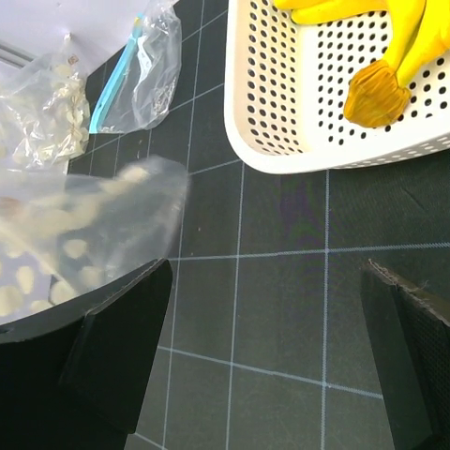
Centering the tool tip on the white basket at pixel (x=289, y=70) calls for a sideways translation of 1.9 cm right.
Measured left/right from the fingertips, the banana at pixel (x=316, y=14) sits 4.3 cm right.
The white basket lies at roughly 34.6 cm from the camera.
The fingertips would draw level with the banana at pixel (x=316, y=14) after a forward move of 27.7 cm.
